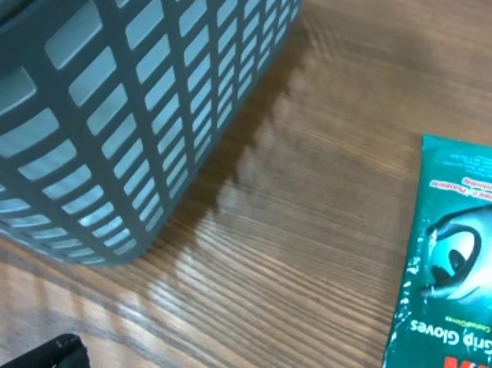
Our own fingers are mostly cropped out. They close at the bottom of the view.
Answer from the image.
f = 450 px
Which direction and how far sideways to align the fingertips with the teal packet (cm)? Return JSON. Count right as positive.
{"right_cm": 14.0}
how far to the grey plastic basket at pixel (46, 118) from the fingertips
I need it in cm. Return JSON.
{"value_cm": 13.8}
I need the approach-axis distance from the fingertips to the teal packet. I need it in cm. Return JSON.
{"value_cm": 21.6}
